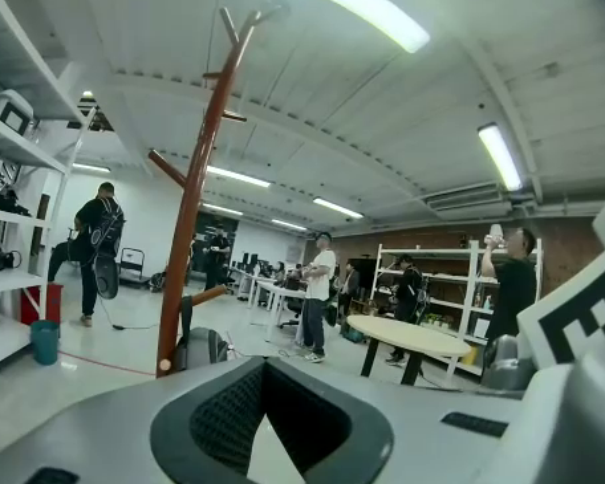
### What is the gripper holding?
Nothing that can be seen

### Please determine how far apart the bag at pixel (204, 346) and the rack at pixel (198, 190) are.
26 centimeters

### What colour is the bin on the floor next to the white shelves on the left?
Teal

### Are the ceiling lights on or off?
On

